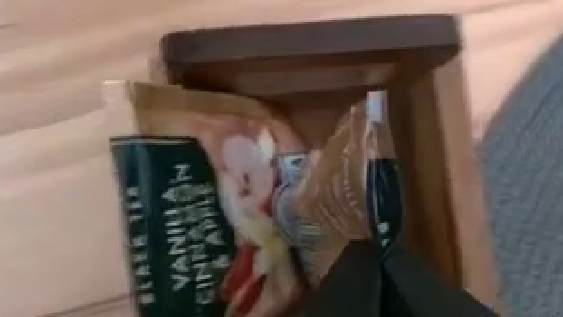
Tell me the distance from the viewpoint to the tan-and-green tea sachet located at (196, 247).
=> 12.7 cm.
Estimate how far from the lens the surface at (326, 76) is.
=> 15.2 cm.
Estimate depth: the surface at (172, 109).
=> 13.1 cm.
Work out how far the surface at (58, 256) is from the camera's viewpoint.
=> 18.2 cm.
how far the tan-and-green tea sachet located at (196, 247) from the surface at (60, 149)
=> 8.1 cm.
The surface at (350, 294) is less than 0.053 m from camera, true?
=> No.
